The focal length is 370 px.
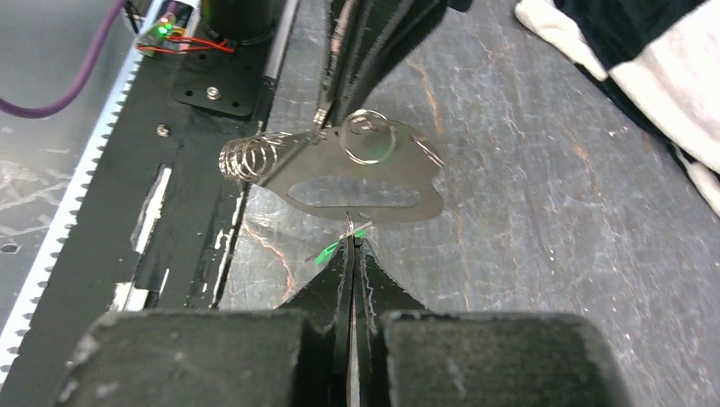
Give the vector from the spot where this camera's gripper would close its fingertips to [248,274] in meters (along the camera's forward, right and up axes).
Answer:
(0.140, -0.085, -0.038)

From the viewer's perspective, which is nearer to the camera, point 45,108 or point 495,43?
point 45,108

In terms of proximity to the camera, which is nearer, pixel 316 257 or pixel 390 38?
pixel 390 38

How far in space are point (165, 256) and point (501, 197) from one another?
0.304 m

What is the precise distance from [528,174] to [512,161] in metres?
0.021

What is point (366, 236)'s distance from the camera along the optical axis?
1.046 feet

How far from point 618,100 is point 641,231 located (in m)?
0.159

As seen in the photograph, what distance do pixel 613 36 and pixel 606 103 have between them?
0.074 metres

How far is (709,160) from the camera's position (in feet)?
1.290

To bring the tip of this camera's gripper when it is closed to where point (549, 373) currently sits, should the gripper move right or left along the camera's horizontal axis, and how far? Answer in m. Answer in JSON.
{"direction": "right", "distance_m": 0.017}

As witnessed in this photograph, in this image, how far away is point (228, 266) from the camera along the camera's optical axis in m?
0.289

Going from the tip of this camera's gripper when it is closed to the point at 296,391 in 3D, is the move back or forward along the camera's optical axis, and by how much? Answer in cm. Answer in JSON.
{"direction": "back", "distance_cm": 11.6}

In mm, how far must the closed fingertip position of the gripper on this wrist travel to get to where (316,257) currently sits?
161

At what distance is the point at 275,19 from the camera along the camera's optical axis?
36.7 cm

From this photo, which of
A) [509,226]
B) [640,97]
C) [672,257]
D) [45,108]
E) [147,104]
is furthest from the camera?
[640,97]

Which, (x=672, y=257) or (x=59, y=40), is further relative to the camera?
(x=672, y=257)

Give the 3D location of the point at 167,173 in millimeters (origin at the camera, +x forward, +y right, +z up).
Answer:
(296, -154, 25)

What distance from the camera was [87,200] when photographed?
27.7 cm

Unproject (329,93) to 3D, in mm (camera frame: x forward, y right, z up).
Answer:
(158, -13, 48)

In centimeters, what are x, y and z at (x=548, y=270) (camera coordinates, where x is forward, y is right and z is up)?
(34.9, 18.2, -6.2)

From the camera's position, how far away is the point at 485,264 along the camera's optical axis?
0.336m

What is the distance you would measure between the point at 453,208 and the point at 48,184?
33.3 centimetres

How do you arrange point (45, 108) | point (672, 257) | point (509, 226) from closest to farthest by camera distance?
point (45, 108) < point (509, 226) < point (672, 257)

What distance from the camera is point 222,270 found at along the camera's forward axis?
286mm

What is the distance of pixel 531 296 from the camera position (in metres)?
0.336

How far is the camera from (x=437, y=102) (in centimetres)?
38.1

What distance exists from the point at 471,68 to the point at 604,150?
0.176 metres
